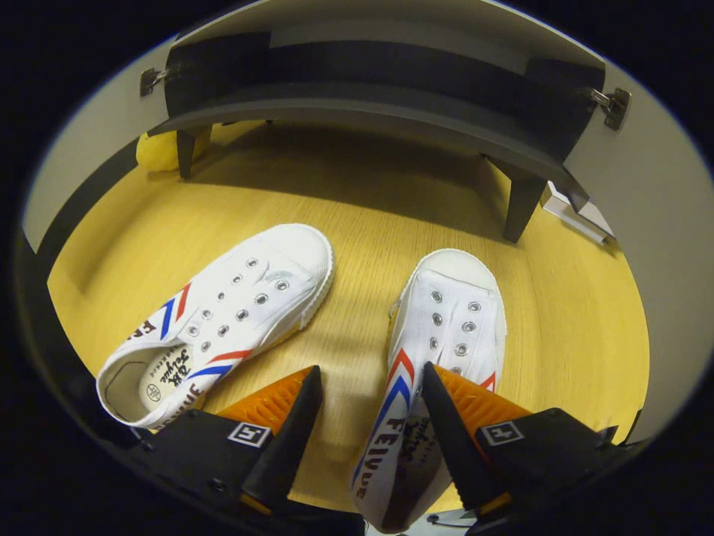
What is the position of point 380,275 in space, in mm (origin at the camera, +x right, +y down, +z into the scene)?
(20, 7, 198)

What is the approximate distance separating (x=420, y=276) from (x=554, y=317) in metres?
0.17

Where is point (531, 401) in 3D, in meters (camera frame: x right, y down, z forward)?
(0.149, 0.132, 0.130)

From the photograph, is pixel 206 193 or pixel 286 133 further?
pixel 286 133

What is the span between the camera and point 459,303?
14.8cm

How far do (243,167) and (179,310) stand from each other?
0.24 metres

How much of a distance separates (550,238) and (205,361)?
1.324 feet

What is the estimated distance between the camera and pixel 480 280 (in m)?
0.16

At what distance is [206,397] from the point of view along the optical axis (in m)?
0.12

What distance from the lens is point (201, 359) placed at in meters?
0.11

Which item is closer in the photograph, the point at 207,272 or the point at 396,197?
the point at 207,272

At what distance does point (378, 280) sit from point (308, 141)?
0.29m

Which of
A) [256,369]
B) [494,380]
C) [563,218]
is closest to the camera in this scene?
[494,380]

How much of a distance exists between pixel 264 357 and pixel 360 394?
2.92 inches

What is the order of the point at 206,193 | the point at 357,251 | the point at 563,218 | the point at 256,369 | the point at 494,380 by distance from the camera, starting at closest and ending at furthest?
the point at 494,380, the point at 256,369, the point at 357,251, the point at 206,193, the point at 563,218

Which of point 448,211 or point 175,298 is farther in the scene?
point 448,211

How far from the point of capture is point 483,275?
163 mm

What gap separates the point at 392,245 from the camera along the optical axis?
21.7cm

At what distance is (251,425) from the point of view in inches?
2.62

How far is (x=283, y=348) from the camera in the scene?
0.16 meters

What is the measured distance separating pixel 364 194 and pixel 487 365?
0.22 meters

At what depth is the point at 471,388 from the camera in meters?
0.10

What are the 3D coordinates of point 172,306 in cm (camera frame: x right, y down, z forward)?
(-12.7, 2.8, 12.2)
